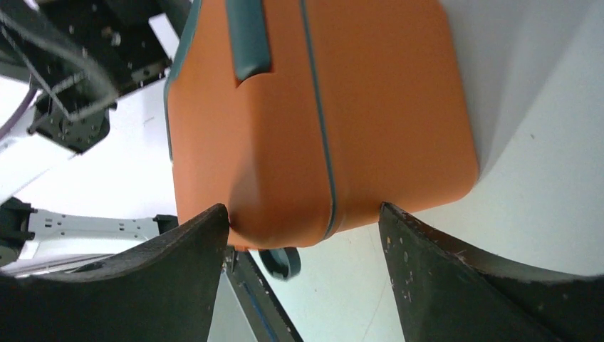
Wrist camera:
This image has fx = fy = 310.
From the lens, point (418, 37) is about 17.5 cm away.
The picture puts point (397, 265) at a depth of 12.0 cm.
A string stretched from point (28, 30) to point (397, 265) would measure 27.4 cm.
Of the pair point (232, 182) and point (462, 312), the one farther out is point (232, 182).
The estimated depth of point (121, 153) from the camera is 80.5 cm.
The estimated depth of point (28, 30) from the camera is 20.6 cm.
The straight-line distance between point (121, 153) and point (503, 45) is 86.7 cm.
